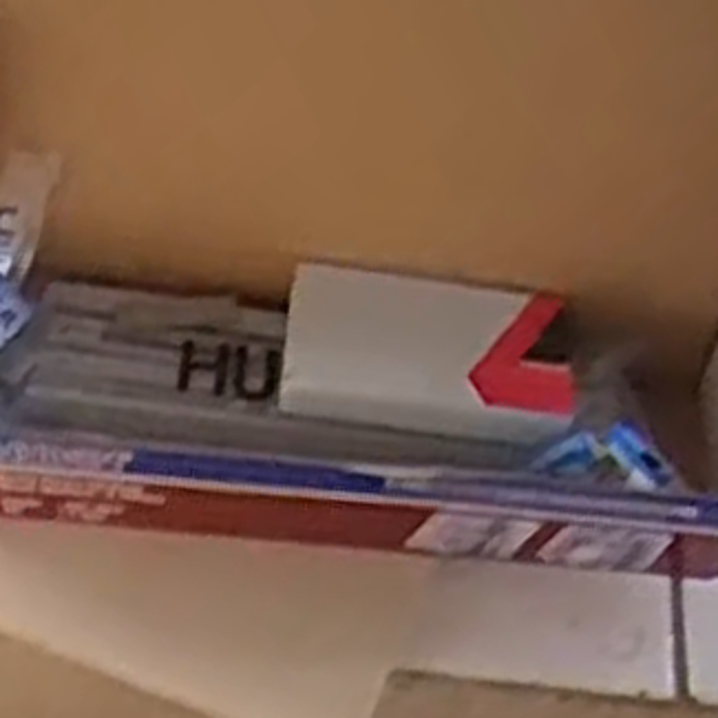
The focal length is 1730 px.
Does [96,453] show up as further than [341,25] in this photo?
No

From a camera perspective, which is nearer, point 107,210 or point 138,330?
point 138,330

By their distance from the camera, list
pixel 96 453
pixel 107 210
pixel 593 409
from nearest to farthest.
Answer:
pixel 96 453 → pixel 593 409 → pixel 107 210

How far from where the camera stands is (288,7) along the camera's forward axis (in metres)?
0.625

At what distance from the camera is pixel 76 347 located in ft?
1.936

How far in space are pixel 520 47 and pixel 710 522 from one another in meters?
0.178

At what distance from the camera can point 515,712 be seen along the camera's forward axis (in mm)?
594

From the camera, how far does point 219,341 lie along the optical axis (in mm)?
599

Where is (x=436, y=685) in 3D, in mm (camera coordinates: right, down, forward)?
(27, 114, 605)

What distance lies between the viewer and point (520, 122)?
62.9 cm

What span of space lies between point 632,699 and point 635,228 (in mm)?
167

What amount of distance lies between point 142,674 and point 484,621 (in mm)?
118

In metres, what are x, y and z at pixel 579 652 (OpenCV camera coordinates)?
(0.075, 0.100, 0.595)

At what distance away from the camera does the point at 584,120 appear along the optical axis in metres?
0.615

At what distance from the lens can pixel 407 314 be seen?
58.7cm

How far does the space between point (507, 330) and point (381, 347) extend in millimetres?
43

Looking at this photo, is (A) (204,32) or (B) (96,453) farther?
(A) (204,32)

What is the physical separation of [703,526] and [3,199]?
254 mm

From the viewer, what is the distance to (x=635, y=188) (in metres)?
0.618

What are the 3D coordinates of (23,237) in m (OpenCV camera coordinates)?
(-0.113, -0.041, 0.579)

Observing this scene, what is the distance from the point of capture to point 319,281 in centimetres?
58.6

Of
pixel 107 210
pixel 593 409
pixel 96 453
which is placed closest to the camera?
pixel 96 453

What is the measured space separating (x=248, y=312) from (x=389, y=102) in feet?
0.323
